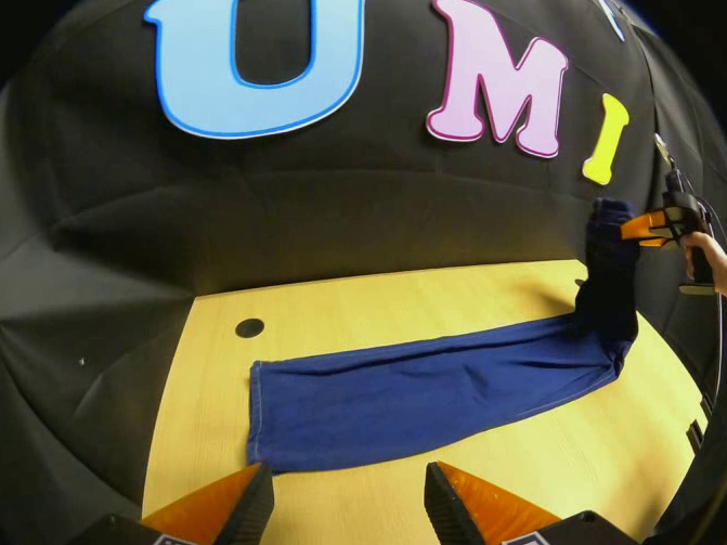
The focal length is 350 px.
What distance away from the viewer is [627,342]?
44.1cm

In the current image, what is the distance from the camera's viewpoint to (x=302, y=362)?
18.85 inches

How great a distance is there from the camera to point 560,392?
40.8 cm

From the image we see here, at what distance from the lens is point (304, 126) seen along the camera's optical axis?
0.465 m

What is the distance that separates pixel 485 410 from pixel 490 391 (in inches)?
1.47

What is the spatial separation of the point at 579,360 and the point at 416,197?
0.414 m

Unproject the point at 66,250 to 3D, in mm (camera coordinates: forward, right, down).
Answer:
(484, -565, -75)

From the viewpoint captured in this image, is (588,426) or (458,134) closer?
(588,426)

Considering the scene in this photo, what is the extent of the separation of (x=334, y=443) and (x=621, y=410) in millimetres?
422

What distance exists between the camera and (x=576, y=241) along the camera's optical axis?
737mm

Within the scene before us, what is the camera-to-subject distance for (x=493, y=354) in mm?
491

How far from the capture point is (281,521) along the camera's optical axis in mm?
252

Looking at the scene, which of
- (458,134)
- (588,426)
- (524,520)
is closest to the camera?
(524,520)

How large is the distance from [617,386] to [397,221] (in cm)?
49.7

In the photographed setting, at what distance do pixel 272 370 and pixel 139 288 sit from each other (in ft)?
1.141

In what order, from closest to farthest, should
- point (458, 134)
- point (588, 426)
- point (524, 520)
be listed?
1. point (524, 520)
2. point (588, 426)
3. point (458, 134)

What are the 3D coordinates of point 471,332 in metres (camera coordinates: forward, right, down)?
(0.556, 0.184, 0.110)

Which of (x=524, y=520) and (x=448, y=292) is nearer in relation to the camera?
(x=524, y=520)

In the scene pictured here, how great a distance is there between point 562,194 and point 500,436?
22.29 inches

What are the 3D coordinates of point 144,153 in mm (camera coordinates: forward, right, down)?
(436, -334, -228)

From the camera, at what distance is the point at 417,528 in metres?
0.246

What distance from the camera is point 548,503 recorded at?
0.839 feet
